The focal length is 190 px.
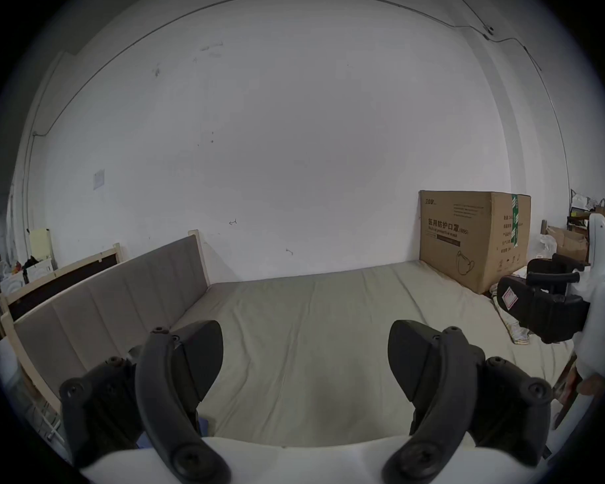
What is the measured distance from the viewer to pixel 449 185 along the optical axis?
105.9cm

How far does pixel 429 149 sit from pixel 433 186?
271 mm

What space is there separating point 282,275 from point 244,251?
0.287 metres

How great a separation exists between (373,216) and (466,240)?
587mm

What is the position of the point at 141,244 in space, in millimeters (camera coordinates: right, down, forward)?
(-1248, 25, 1106)

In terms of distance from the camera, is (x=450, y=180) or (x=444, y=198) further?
(x=450, y=180)

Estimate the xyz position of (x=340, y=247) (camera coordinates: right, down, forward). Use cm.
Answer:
(23.6, 3.7, 116.8)

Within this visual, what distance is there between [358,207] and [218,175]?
0.892 metres

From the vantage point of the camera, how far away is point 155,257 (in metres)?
0.669

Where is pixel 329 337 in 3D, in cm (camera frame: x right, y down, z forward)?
(9.4, 33.6, 60.1)

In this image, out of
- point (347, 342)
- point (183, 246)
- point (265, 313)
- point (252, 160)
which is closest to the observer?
point (347, 342)

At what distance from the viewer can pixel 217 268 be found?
1169 mm

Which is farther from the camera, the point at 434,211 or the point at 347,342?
the point at 434,211

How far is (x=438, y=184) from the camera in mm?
1069

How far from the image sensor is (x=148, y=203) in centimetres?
104.9

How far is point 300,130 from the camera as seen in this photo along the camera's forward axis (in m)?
1.003

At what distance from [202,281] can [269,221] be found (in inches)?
22.55

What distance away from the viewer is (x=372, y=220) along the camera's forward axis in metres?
1.139

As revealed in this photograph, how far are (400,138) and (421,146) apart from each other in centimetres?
17.4

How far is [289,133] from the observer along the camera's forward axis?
3.300 feet

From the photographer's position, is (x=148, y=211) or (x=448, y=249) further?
(x=148, y=211)

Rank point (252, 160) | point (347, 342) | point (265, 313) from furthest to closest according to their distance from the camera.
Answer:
point (252, 160) > point (265, 313) > point (347, 342)

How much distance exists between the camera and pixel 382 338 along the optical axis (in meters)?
0.552
